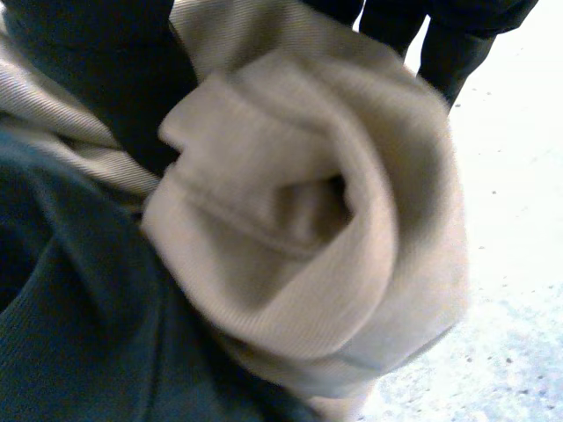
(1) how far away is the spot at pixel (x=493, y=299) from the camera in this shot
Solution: 0.47 m
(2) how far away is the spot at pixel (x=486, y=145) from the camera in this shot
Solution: 0.52 m
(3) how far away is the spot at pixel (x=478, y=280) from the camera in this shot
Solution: 0.47 m
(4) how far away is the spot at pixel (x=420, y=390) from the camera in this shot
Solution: 0.45 m
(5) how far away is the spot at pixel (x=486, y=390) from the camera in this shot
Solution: 0.44 m
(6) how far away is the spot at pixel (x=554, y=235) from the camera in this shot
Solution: 0.48 m
